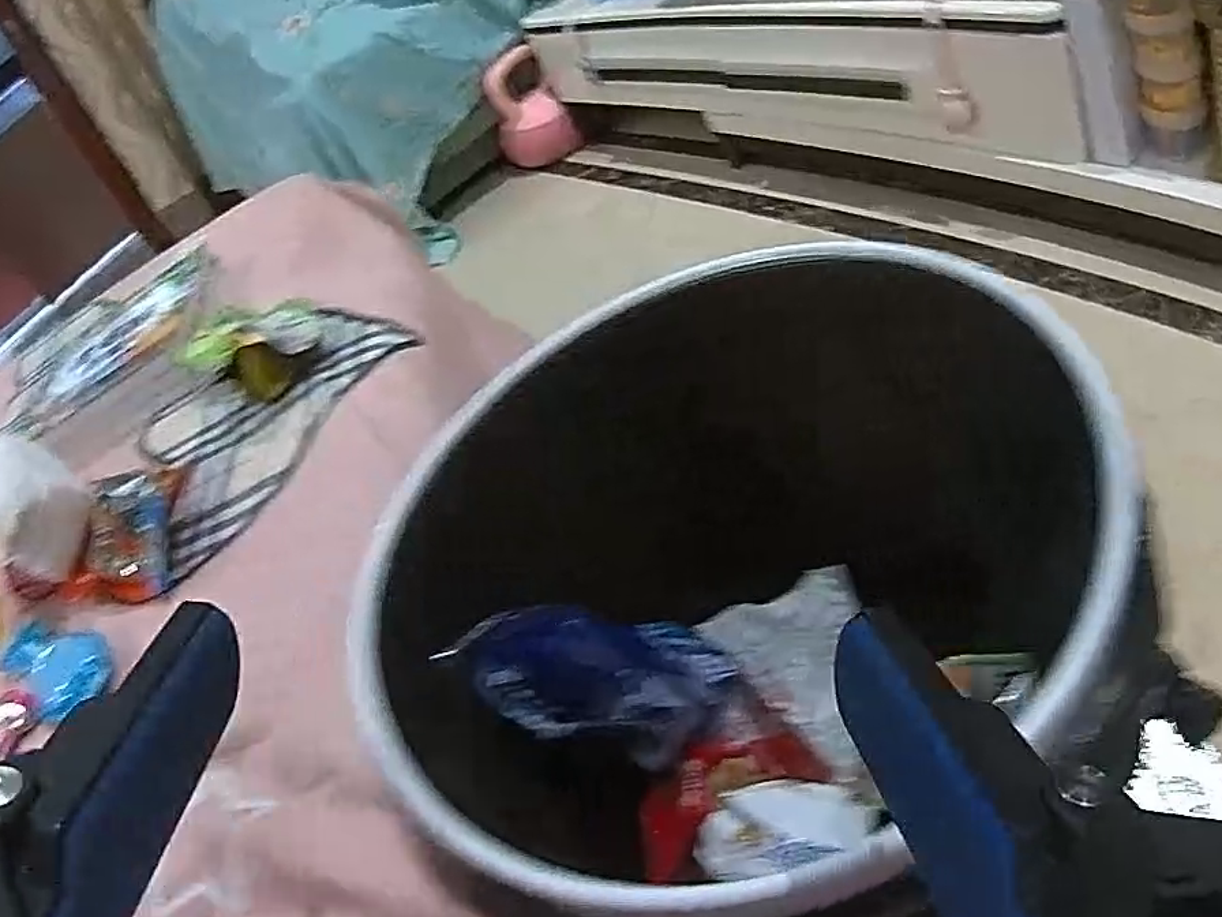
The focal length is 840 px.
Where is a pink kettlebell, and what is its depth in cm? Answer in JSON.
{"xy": [539, 131], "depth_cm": 172.8}
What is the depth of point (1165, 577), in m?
0.547
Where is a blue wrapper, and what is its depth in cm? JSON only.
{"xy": [562, 673], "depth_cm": 23.6}
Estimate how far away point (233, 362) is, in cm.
39.1
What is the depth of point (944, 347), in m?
0.227
